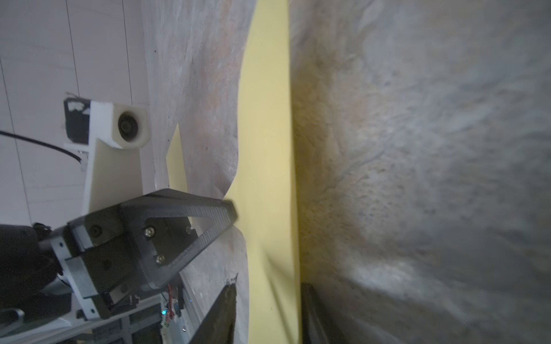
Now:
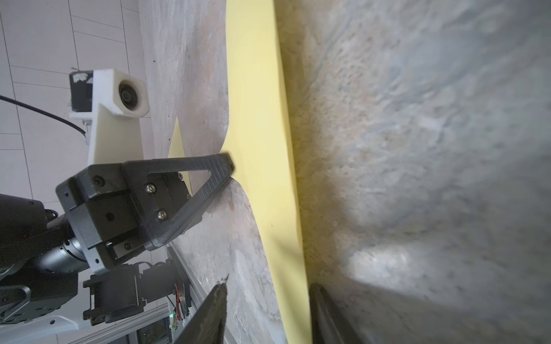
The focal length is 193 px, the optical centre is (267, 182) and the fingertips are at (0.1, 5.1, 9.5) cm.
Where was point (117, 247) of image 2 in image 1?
[113, 292]
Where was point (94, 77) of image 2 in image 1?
[91, 108]
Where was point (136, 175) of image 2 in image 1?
[134, 219]
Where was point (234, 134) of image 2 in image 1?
[240, 185]
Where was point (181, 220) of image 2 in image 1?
[179, 265]
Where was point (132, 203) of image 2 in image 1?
[129, 244]
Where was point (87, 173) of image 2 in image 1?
[83, 224]
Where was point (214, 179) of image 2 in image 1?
[215, 227]
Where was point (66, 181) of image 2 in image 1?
[60, 230]
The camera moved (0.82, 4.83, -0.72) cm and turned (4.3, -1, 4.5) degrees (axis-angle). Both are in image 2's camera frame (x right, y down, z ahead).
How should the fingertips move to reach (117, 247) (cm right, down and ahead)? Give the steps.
Same point in image 1: (113, 292)
Lens distortion: small
Without the rotation = (113, 292) rotated by (-4.3, 1, -4.5) degrees = (121, 323)
Disparity in y = 323 - 247 = 76 px
Pixels from centre = 323 - 182 = 141 px
Depth = (focal length * move down - pixels from centre * move ahead) / disparity = (193 * 4.83 - 141 * (-0.72)) / 76 = (932.19 - (-101.52)) / 76 = 1033.71 / 76 = 13.6 cm
Right of the camera ≈ -10.6 cm
Down from the camera ≈ 4.3 cm
Offset = (right, down, depth) - fingertips = (-10.6, 4.3, 13.6) - (0.1, 5.1, 9.5) = (-10.7, -0.8, 4.1) cm
Between the fingers? no
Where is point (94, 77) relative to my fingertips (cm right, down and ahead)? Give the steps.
Same point in image 1: (91, 108)
Lens distortion: small
Without the rotation = (91, 108) rotated by (-4.3, 1, -4.5) degrees = (96, 138)
Disparity in y = 138 - 77 = 61 px
Pixels from centre = 138 - 182 = -44 px
Depth = (focal length * move down - pixels from centre * move ahead) / disparity = (193 * 4.83 - (-44) * (-0.72)) / 61 = (932.19 - 31.68) / 61 = 900.51 / 61 = 14.8 cm
Right of the camera ≈ -13.3 cm
Down from the camera ≈ -7.6 cm
Offset = (right, down, depth) - fingertips = (-13.3, -7.6, 14.8) - (0.1, 5.1, 9.5) = (-13.4, -12.7, 5.3) cm
Between the fingers? no
